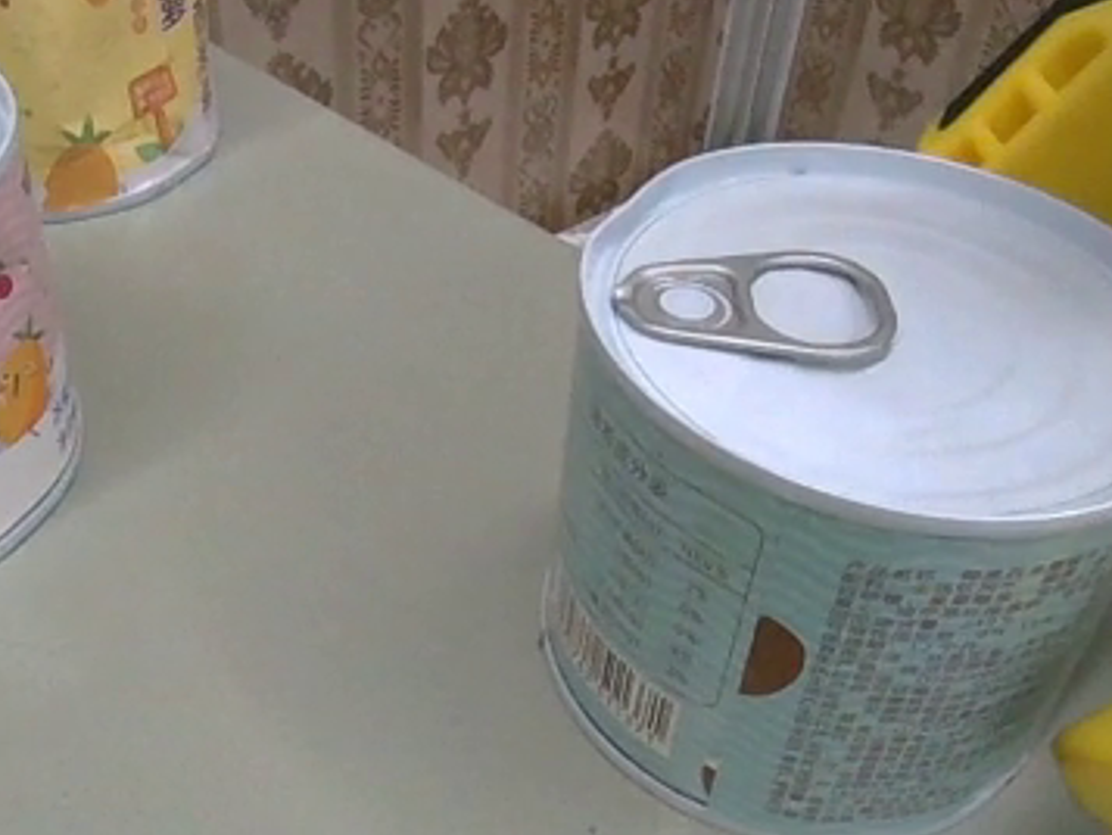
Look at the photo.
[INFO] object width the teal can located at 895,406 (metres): 0.069
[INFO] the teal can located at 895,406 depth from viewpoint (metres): 0.134
